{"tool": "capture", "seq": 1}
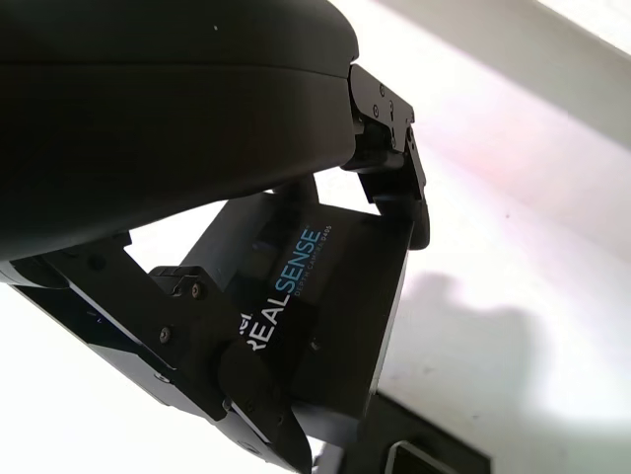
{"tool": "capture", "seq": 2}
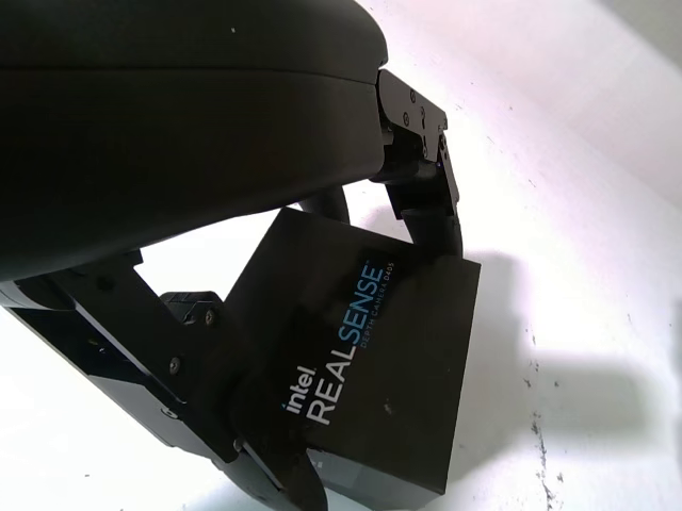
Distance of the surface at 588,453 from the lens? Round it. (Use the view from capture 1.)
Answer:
around 13 in
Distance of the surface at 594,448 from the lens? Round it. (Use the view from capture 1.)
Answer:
around 13 in
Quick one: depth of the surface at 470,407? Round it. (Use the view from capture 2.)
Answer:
around 10 in
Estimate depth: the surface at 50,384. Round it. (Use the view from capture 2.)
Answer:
around 6 in
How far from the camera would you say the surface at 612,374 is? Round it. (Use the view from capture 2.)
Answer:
around 14 in
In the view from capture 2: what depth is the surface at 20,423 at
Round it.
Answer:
around 6 in
